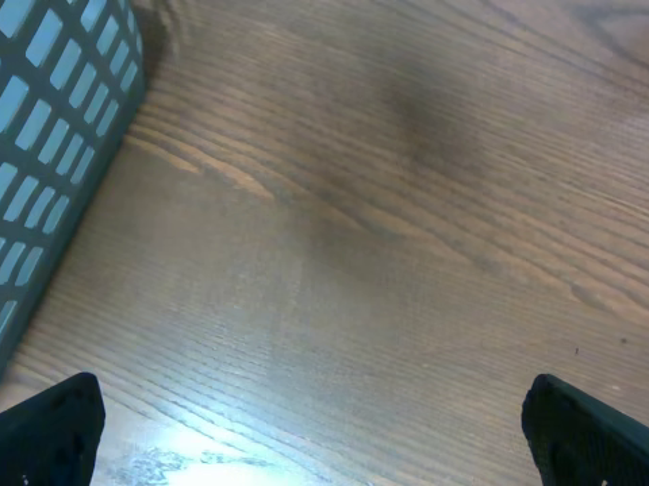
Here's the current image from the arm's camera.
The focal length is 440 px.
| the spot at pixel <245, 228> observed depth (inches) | 13.3 |
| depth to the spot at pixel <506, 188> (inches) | 14.0 |
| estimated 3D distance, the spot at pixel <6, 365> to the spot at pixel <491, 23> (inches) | 18.6 |
